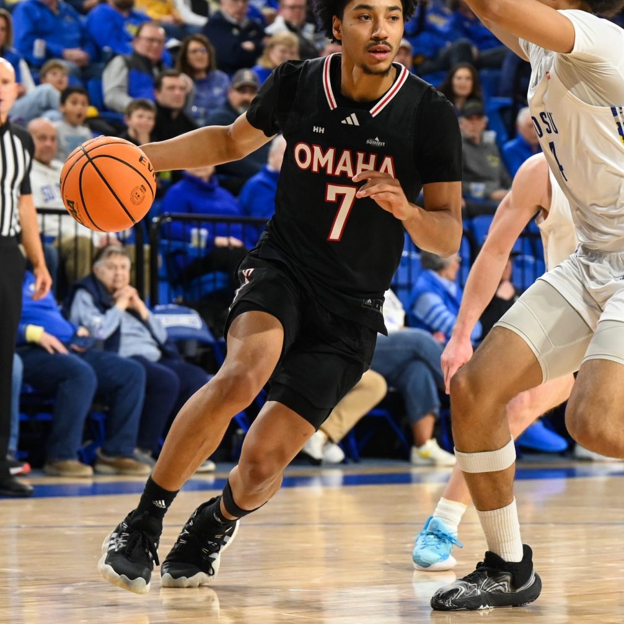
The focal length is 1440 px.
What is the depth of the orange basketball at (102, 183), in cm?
444.9
